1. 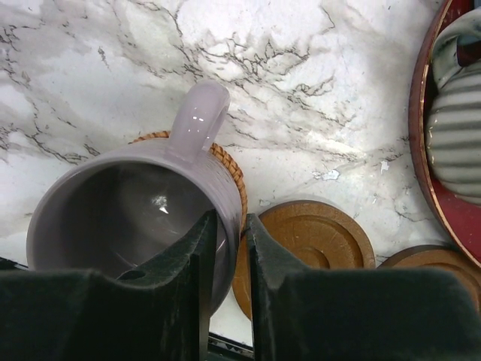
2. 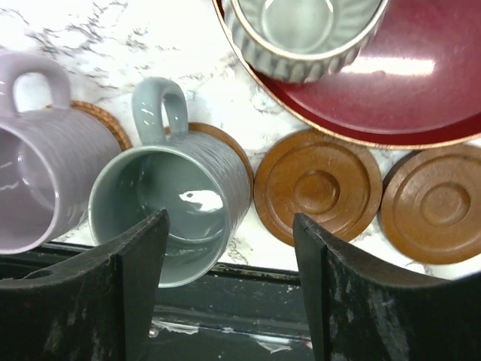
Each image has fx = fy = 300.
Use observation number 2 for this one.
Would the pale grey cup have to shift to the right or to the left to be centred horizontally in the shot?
right
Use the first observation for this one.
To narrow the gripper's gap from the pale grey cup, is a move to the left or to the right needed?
right
